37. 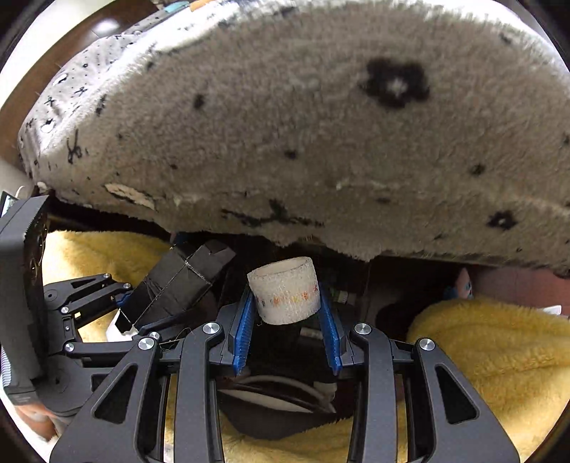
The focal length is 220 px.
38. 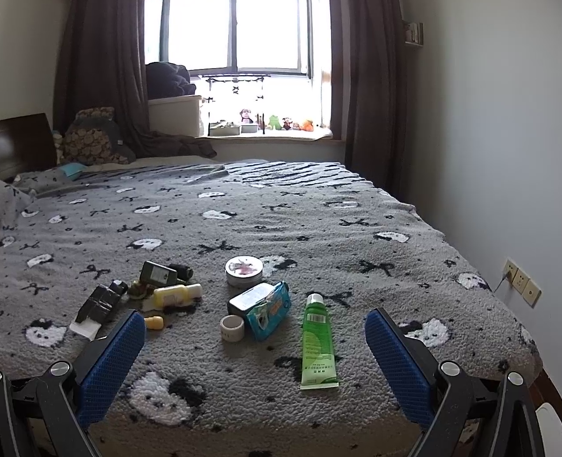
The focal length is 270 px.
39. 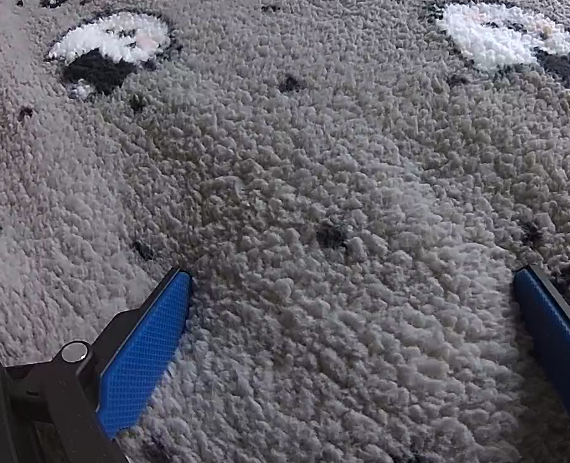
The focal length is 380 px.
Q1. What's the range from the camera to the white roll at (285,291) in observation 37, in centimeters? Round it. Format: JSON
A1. {"answer_cm": 10}

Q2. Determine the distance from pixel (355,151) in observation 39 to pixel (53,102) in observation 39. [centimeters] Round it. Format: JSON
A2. {"answer_cm": 14}

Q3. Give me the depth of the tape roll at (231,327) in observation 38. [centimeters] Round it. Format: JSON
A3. {"answer_cm": 37}

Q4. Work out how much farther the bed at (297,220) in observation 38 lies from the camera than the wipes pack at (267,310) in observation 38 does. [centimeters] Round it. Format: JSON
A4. {"answer_cm": 38}

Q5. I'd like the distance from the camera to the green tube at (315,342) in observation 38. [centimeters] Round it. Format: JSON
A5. {"answer_cm": 34}

